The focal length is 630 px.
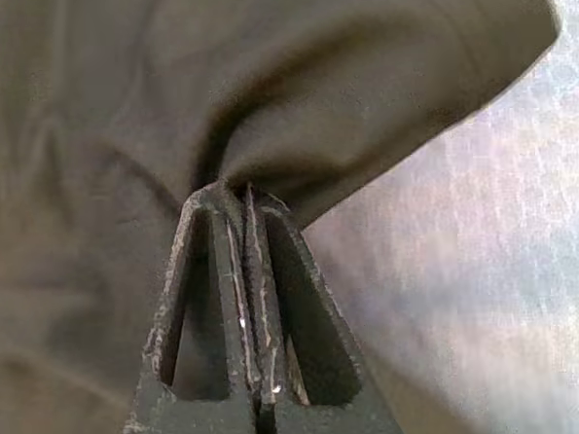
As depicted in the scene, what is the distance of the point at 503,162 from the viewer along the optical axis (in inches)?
7.97

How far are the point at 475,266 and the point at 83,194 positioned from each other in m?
0.122

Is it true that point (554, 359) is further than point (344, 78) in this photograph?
Yes

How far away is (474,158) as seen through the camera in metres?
0.202

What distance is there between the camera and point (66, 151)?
17.1 centimetres

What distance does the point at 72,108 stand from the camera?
172 mm

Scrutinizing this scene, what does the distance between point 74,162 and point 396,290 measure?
0.356 ft

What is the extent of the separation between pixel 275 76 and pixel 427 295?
0.094 m

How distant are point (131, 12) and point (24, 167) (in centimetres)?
5.4

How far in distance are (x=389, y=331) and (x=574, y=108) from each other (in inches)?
3.40

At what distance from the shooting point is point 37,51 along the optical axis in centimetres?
17.1

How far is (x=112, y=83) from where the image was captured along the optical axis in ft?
0.554

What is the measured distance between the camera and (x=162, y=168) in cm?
15.8

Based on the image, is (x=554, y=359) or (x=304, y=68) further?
(x=554, y=359)

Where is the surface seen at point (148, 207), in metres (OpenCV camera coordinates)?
(-0.038, -0.002, 0.164)

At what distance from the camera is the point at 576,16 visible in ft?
0.641

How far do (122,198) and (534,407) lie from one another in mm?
146

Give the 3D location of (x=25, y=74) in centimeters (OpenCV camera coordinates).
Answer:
(-7.6, -4.1, 17.0)

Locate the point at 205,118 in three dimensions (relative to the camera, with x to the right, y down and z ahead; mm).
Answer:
(-21, -24, 154)

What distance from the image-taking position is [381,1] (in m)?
0.149
